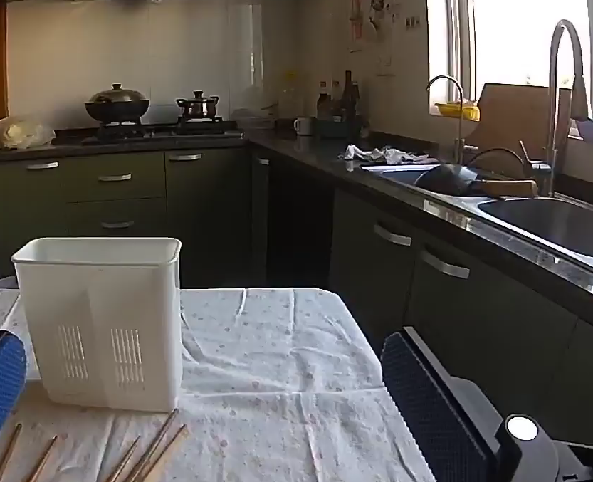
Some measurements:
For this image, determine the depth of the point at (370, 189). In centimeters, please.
About 102.5 cm.
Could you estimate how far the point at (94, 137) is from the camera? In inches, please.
It's about 76.3 in away.
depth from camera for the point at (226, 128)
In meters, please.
Its depth is about 2.386 m.
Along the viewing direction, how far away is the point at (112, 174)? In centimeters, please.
183.1 cm, roughly.
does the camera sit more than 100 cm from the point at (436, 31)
yes
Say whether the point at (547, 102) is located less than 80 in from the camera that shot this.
yes
